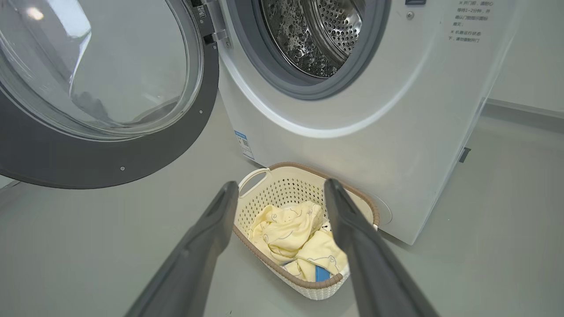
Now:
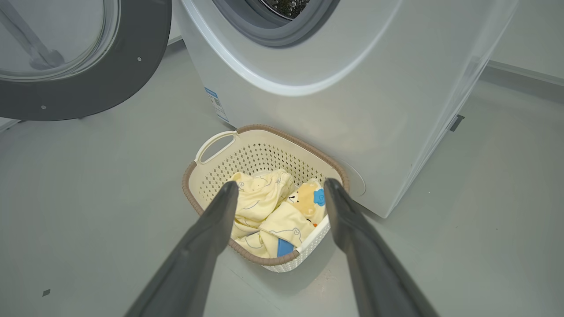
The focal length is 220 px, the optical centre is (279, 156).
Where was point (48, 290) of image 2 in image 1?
out of view
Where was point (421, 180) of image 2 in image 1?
[440, 210]
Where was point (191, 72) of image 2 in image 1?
[215, 117]
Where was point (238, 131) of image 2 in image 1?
[270, 168]
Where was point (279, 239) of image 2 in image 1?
[316, 266]
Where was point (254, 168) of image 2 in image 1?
[282, 201]
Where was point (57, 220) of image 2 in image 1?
[95, 254]
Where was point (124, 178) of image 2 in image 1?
[159, 213]
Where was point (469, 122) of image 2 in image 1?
[476, 154]
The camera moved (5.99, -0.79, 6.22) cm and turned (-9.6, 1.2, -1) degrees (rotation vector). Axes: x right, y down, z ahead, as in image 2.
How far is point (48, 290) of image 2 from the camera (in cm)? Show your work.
Same point in image 1: out of view, so can't triangulate
Depth ≈ 45.6 cm
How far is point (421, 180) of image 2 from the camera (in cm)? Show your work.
Same point in image 1: (440, 210)
Lens distortion: small
With the camera's turn undone = (440, 210) rotated by (9.6, -1.2, 1) degrees = (428, 174)
Shift in x = 428 - 421 = 7 px, too small to triangulate
Depth ≈ 51.5 cm
